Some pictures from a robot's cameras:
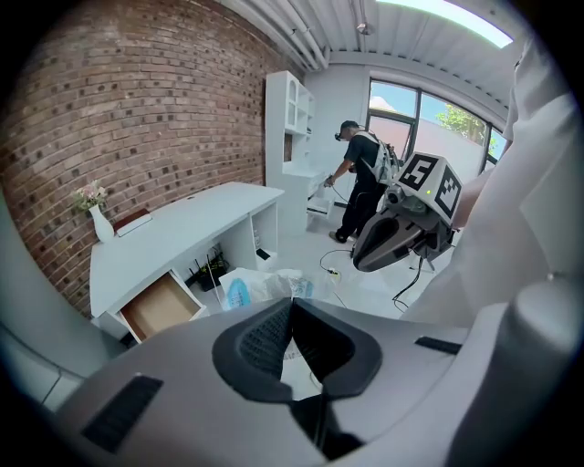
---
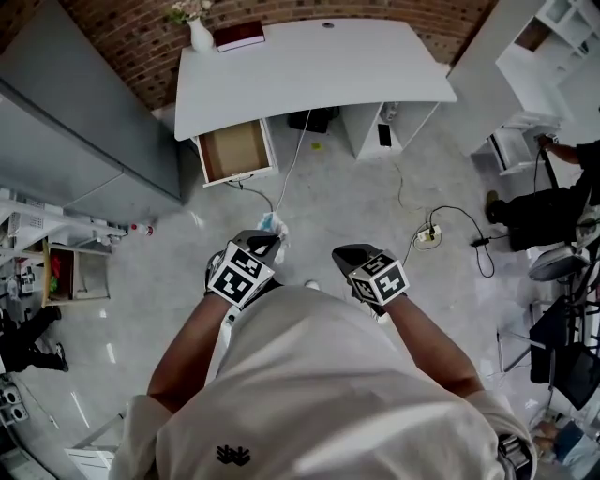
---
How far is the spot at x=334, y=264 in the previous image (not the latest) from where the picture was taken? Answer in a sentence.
Its depth is about 150cm.
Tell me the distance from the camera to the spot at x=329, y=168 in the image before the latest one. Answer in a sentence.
It's 281cm away.
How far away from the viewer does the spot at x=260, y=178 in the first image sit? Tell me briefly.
Roughly 187cm from the viewpoint.
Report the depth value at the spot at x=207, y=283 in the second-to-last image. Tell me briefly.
Looks like 118cm.
